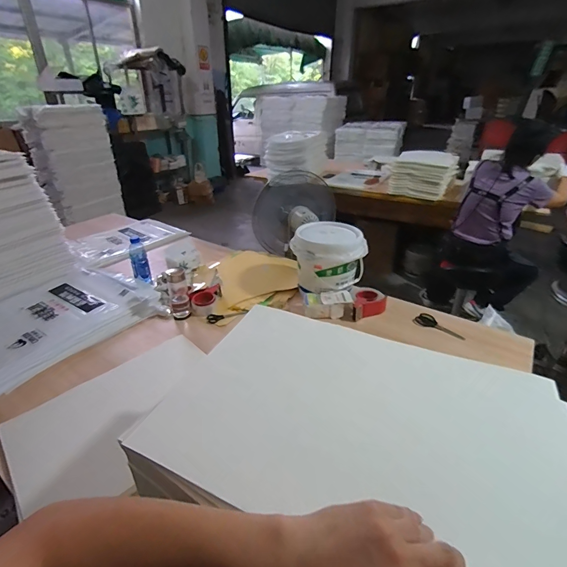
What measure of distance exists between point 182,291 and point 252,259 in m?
0.422

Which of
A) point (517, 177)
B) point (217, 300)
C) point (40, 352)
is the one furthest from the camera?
point (517, 177)

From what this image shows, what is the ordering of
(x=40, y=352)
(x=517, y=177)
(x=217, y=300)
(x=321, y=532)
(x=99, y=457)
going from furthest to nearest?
(x=517, y=177) > (x=217, y=300) > (x=40, y=352) > (x=99, y=457) > (x=321, y=532)

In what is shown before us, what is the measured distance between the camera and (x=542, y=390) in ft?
1.755

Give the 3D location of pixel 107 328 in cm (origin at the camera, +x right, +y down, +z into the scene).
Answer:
(-61.6, 15.6, 115.5)

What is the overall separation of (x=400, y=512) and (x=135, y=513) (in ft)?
0.811

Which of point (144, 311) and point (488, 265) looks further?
point (488, 265)

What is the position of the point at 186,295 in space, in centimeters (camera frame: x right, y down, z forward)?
(-37.5, 4.4, 128.1)

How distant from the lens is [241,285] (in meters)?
1.415

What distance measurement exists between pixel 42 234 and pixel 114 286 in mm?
352

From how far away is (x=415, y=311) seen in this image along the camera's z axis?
4.096 feet

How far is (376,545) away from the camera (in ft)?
0.941

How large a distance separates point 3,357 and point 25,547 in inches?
39.13

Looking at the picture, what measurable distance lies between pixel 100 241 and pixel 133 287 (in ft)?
2.273

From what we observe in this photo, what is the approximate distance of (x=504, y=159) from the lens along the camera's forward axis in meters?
1.864

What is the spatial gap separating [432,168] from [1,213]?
2.496 metres

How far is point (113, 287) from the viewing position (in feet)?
4.365

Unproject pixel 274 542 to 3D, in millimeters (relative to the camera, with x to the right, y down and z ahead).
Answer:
(-8, 226, 298)

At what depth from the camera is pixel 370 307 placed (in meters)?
1.234

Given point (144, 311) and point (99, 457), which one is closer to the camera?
point (99, 457)

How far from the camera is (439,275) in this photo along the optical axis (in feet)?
8.849

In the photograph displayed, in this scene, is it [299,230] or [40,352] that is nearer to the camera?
[40,352]

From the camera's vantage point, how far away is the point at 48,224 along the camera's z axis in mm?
1301
